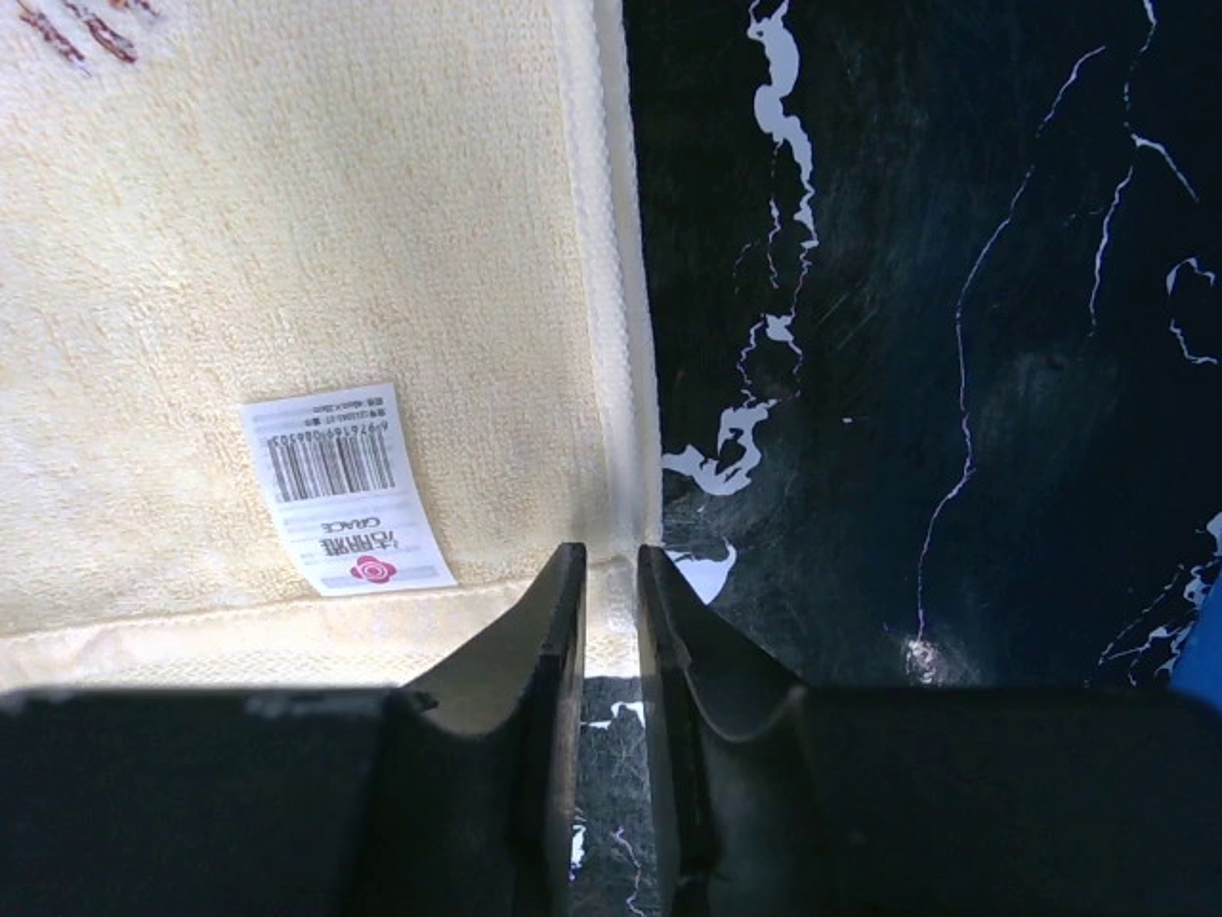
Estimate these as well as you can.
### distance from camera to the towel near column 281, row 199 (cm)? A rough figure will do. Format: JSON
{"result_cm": 12}

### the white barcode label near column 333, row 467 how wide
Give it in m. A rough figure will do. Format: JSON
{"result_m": 0.03}

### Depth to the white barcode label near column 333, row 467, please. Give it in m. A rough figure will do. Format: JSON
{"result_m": 0.14}

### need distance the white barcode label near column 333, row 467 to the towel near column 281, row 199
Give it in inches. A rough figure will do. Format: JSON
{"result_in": 2}

